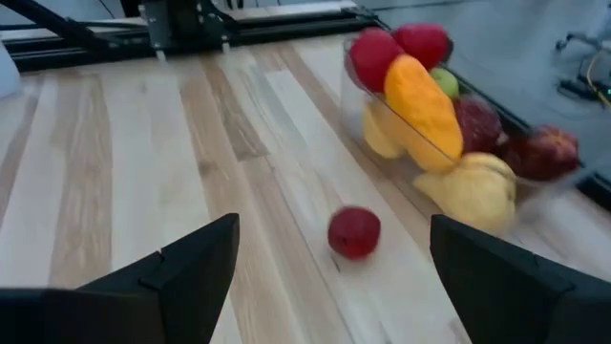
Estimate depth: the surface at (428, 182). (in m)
0.304 meters
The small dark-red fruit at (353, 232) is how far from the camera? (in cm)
25.5 centimeters
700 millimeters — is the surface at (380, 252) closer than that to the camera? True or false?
true
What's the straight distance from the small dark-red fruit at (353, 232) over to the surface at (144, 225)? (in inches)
7.7 inches
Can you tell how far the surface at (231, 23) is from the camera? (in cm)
56.3 centimeters
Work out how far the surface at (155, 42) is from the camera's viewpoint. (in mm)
499 millimeters
